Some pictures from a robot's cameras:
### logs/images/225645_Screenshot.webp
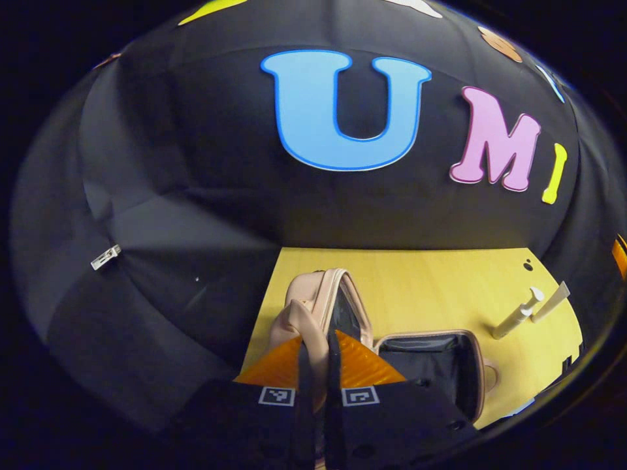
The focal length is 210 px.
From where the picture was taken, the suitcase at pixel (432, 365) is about 0.300 m away.
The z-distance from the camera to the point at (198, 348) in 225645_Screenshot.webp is 0.493 m.
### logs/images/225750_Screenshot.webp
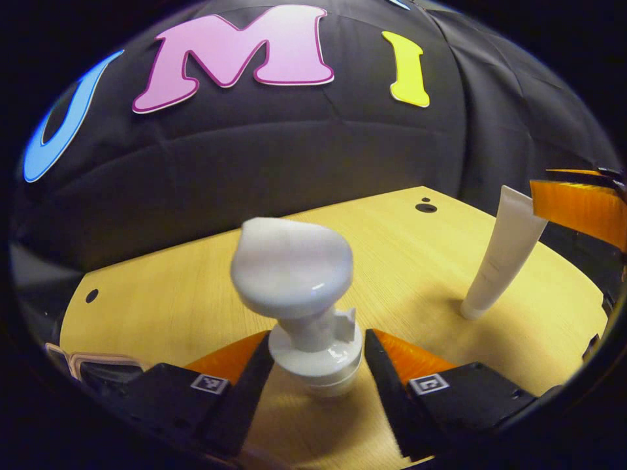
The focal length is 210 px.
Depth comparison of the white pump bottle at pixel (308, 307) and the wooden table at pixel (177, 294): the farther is the wooden table.
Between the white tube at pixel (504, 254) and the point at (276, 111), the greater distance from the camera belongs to the point at (276, 111).
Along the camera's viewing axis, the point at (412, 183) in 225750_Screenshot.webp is 0.553 m out.
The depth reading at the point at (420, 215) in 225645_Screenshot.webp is 0.521 m.
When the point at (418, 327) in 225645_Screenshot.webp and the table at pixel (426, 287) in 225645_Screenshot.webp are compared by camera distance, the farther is the table at pixel (426, 287) in 225645_Screenshot.webp.
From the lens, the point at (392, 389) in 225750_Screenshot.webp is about 0.064 m away.
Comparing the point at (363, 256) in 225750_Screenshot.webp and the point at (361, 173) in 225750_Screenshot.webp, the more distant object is the point at (361, 173) in 225750_Screenshot.webp.
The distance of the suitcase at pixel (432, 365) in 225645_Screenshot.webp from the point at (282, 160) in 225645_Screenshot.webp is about 0.583 m.
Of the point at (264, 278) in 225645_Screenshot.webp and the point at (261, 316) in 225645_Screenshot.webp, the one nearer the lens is the point at (261, 316) in 225645_Screenshot.webp.
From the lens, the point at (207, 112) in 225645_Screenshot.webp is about 0.315 m away.
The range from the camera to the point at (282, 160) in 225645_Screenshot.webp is 0.413 m.
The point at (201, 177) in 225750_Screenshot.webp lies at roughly 0.341 m from the camera.
